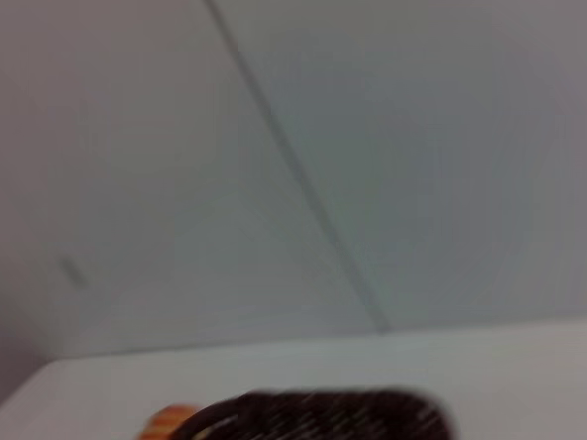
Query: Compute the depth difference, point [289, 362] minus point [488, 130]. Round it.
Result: The camera's distance to point [289, 362] is greater than its distance to point [488, 130] by 19 cm.
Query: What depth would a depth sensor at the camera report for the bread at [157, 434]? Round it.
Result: From the viewpoint of this photo, the bread at [157, 434] is 54 cm away.
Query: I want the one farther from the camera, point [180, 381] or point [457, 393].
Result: For point [180, 381] versus point [457, 393], the deeper object is point [180, 381].
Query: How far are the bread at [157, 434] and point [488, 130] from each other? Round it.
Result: The Euclidean distance from the bread at [157, 434] to point [488, 130] measures 38 cm.
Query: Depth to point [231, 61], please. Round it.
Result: Measured from the camera, point [231, 61] is 48 cm away.
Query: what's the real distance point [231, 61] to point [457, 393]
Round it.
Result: Between point [231, 61] and point [457, 393], the distance is 32 cm.
